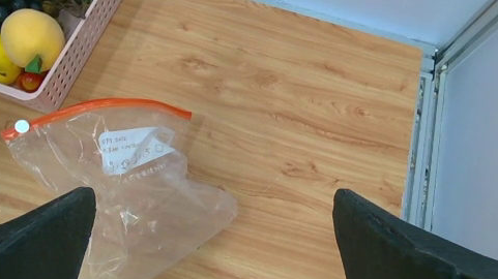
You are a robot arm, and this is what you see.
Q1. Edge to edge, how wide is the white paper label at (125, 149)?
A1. Roughly 4.5 cm.

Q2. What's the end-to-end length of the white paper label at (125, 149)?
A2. Roughly 8.5 cm.

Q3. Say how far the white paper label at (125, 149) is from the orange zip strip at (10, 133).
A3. Roughly 13.9 cm.

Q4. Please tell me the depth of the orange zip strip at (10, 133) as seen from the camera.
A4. Roughly 47.8 cm.

